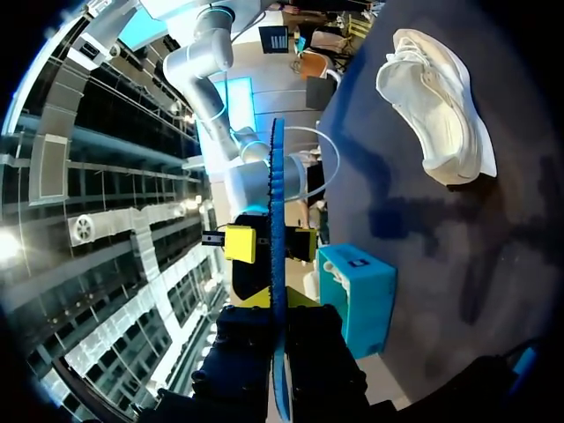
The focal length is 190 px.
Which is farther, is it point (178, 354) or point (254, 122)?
point (178, 354)

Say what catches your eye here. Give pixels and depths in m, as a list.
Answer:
- insole (278,221): 0.084 m

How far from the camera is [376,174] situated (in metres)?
0.472

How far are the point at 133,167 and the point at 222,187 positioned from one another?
12.759 ft

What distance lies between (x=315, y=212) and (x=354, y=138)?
4.967ft

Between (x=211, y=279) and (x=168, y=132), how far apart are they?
5803 millimetres

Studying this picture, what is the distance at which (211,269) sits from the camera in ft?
22.563

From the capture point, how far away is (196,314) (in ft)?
18.216

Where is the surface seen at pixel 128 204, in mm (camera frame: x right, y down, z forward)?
(-4024, -291, 3715)

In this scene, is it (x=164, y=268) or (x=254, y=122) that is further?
(x=164, y=268)

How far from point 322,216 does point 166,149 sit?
5688mm

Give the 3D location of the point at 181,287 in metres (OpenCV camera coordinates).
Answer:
(-3.291, 2.382, 5.227)

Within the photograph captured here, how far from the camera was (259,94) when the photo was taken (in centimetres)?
180.8

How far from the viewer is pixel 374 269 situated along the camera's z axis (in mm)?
433

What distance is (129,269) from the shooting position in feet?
11.206

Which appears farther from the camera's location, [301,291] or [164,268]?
[164,268]

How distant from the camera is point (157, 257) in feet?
14.675

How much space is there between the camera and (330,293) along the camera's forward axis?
0.754 meters
